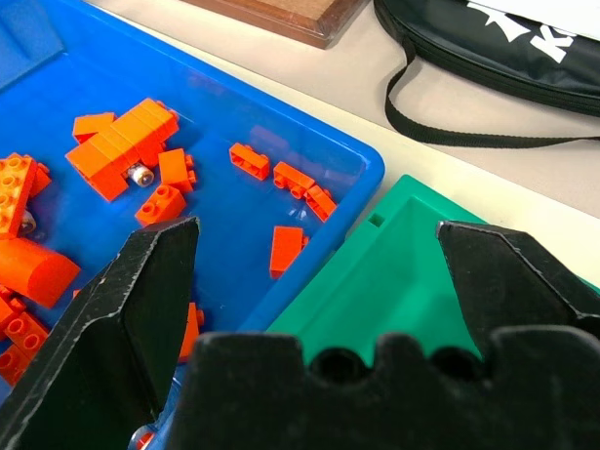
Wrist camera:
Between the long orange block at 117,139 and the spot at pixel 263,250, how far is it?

about 0.121 m

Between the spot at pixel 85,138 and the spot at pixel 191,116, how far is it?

about 0.076 m

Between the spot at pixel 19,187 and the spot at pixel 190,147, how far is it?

about 0.112 m

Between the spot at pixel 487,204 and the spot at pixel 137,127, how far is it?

about 0.241 m

